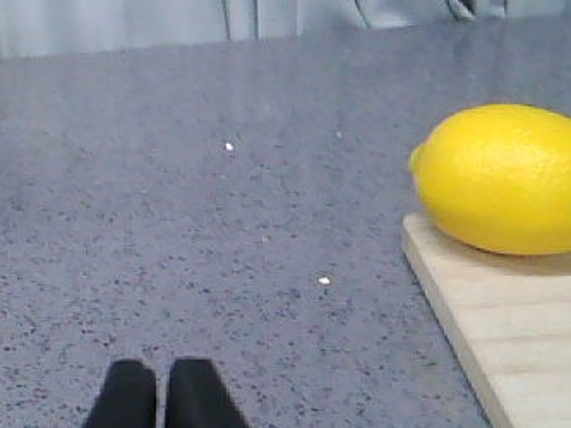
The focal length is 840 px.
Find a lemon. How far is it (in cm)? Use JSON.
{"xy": [513, 178], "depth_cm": 34.5}
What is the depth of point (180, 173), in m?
0.512
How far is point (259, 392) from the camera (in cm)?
34.1
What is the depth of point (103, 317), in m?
0.392
